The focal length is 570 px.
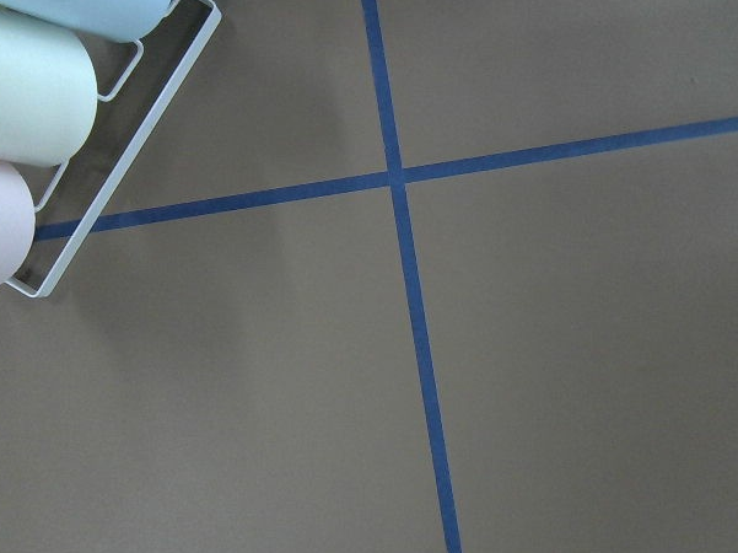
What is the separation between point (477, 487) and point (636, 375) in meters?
0.131

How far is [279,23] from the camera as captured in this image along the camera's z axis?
0.389 meters

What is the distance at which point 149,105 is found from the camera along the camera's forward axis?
1.274ft

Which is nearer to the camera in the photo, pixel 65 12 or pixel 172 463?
pixel 65 12

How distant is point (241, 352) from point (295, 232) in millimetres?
89

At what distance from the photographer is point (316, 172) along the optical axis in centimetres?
38.8

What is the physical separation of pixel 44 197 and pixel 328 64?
8.22 inches

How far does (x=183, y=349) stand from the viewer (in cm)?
38.9

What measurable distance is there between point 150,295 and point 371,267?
151 millimetres

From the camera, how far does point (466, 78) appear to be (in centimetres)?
38.6

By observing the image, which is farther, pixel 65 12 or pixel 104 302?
pixel 104 302

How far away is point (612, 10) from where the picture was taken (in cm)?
38.4

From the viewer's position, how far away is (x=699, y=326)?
1.250 feet

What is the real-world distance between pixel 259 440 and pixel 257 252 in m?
0.128

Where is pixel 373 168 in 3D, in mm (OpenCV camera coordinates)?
(3, -72, 387)

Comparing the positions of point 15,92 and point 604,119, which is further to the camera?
point 604,119

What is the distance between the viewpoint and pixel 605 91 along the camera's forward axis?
15.09 inches

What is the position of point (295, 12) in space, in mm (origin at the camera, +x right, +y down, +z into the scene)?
(-50, -178, 389)

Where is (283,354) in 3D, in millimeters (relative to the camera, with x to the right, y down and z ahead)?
(-58, 53, 388)

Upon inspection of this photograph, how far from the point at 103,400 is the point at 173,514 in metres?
0.091

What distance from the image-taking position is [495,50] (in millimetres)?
385
